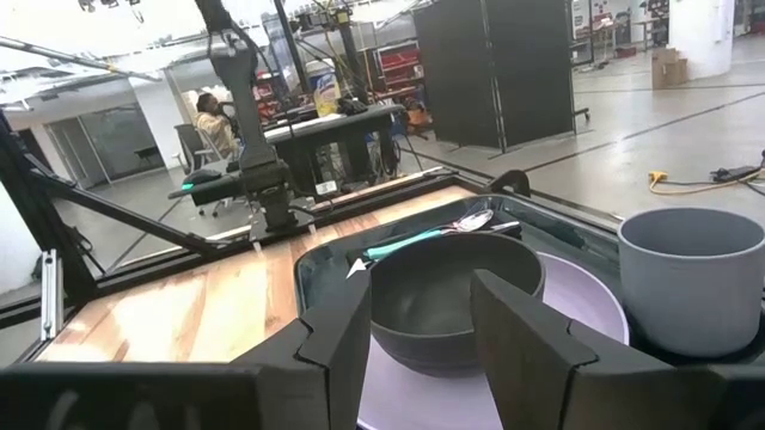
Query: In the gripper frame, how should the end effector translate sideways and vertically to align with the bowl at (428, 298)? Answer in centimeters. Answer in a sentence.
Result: The in-plane displacement from the gripper axis to the bowl at (428, 298) amounts to 3.2 cm to the right and 14.5 cm down.
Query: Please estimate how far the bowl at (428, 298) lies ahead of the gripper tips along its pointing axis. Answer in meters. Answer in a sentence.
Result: In the pointing direction, the distance still to close between the jaws and the bowl at (428, 298) is 0.221 m.
